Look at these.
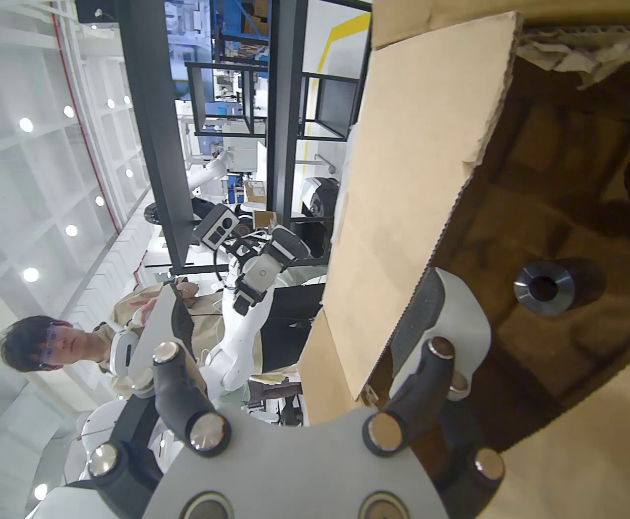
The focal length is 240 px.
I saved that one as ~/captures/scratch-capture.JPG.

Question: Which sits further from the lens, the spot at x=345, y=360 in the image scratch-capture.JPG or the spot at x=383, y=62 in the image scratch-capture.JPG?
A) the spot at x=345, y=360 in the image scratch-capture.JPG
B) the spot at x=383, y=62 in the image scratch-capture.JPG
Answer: A

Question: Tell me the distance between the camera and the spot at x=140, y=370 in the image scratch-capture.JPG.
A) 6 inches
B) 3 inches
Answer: B

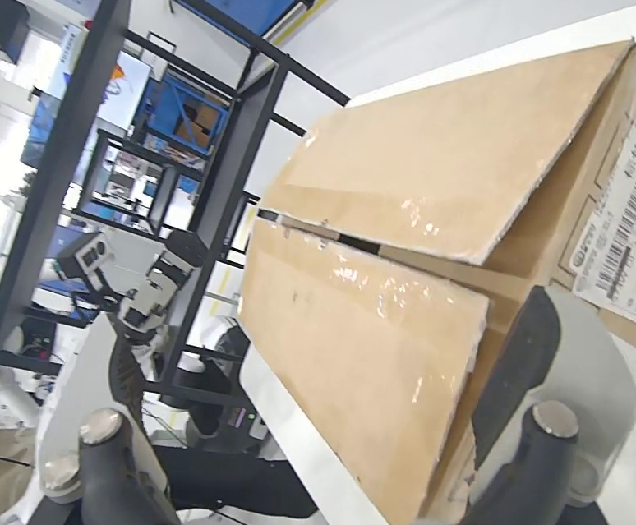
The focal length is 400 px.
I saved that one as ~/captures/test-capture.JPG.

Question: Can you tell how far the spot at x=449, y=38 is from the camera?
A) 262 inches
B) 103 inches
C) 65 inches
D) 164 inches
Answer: C

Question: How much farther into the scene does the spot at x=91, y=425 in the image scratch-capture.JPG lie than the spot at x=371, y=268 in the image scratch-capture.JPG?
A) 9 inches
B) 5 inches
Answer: A

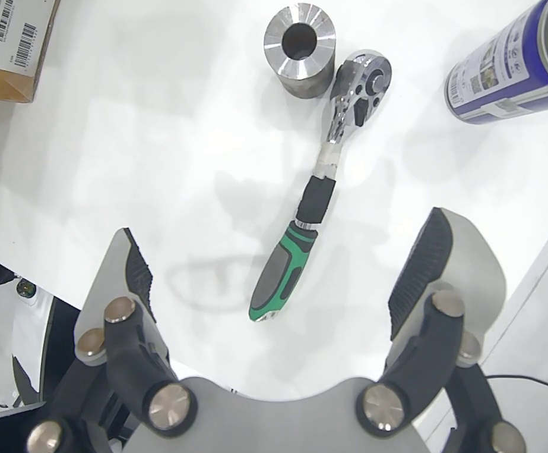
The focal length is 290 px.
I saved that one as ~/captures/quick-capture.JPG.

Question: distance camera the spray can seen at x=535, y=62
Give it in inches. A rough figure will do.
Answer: 4 inches

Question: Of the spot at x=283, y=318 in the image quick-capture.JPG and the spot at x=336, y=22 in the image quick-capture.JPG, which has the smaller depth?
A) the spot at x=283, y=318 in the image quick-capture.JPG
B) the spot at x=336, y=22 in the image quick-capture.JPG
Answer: B

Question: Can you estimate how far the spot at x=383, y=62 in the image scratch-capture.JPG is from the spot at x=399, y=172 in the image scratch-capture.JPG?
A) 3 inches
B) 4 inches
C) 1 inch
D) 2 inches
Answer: A

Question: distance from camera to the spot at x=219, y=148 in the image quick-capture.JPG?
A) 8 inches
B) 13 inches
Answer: A

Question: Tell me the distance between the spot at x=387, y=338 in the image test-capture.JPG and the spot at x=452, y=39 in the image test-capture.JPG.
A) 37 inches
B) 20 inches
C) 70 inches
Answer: C

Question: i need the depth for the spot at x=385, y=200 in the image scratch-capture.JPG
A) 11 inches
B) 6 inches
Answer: B

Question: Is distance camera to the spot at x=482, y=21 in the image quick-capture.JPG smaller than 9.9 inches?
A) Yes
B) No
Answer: A

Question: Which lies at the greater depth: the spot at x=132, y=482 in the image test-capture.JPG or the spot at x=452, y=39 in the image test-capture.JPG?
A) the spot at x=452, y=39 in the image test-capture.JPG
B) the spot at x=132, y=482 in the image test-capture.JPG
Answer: A

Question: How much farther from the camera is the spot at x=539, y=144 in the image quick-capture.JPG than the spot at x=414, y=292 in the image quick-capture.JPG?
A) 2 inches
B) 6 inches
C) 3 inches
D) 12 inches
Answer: C

